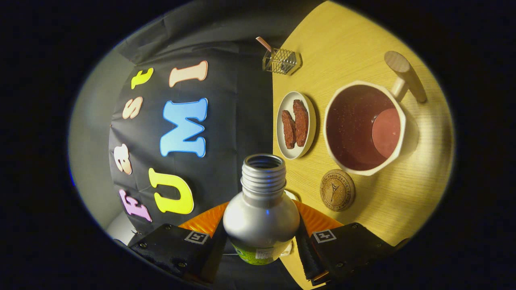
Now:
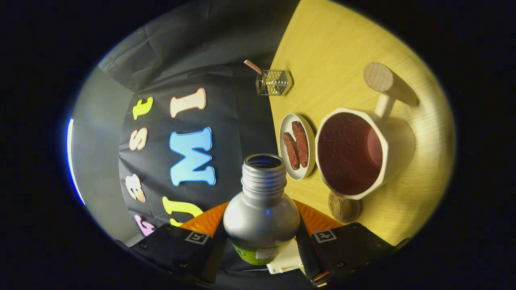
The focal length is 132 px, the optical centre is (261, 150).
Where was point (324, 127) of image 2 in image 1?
[335, 99]
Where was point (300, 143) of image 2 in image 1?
[300, 121]
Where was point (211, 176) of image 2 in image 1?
[202, 147]
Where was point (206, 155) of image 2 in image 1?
[199, 125]
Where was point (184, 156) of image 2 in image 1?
[176, 125]
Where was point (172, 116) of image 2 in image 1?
[170, 85]
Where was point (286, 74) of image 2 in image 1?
[296, 55]
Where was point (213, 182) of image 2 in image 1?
[202, 154]
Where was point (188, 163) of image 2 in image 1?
[179, 133]
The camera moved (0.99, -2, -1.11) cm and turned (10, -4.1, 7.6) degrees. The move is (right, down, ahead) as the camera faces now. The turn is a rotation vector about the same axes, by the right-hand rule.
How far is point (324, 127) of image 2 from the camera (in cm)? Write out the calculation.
In image 1: (335, 99)
Lens distortion: too large to triangulate
Estimated depth ≈ 10.0 cm
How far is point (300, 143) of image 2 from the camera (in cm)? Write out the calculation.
In image 1: (300, 121)
Lens distortion: too large to triangulate
Estimated depth ≈ 31.6 cm
